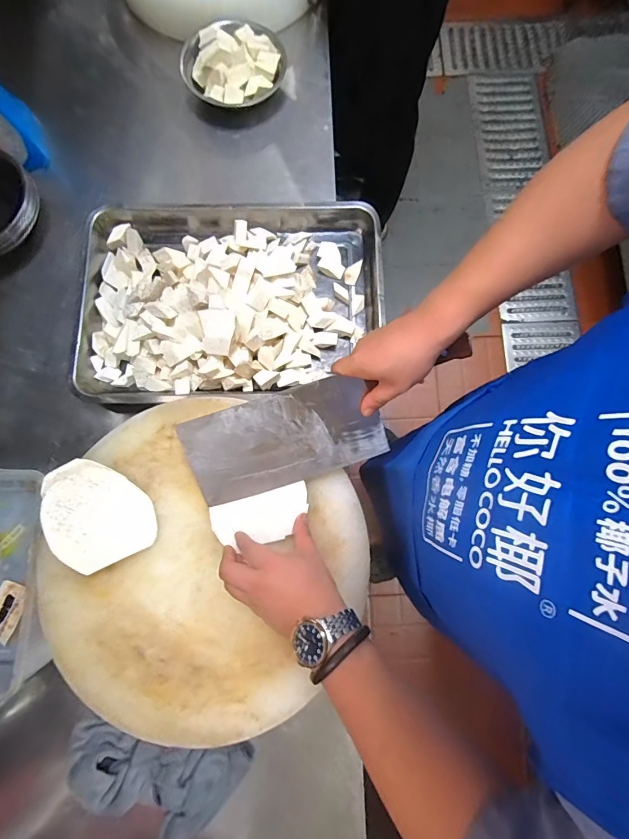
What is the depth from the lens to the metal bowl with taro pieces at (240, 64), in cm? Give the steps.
Opposite edges: (179, 64), (286, 64)
Actual span parallel to the image plane ≈ 18.9 cm
Span in the image = 286 - 179 = 107 px
Focal length ≈ 380 px
Distance = focal length × actual span / span in the image = 380 × 18.9 / 107 = 67.1 cm
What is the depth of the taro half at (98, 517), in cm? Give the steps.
Opposite edges: (39, 516), (156, 516)
Actual span parallel to the image plane ≈ 13.8 cm
Span in the image = 156 - 39 = 117 px
Distance = focal length × actual span / span in the image = 380 × 13.8 / 117 = 44.8 cm
